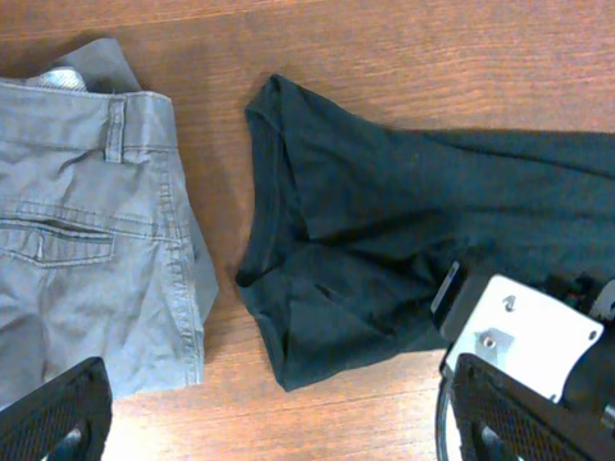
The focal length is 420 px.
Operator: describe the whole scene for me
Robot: Two garments lie on a brown wood-grain surface, a grey one with a belt loop and pocket on the left and a dark, crumpled one in the middle and right. A white and black device is over the dark fabric at the lower right. Black gripper parts show at both bottom corners.
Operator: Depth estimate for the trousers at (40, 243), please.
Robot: About 28.8 centimetres.
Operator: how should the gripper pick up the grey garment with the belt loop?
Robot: Pinch a layer of fabric at the waistband edge and lift slowly so it doesn't bunch up.
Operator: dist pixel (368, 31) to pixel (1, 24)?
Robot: About 30.0 centimetres.
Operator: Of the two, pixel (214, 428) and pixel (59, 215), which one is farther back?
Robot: Pixel (214, 428).
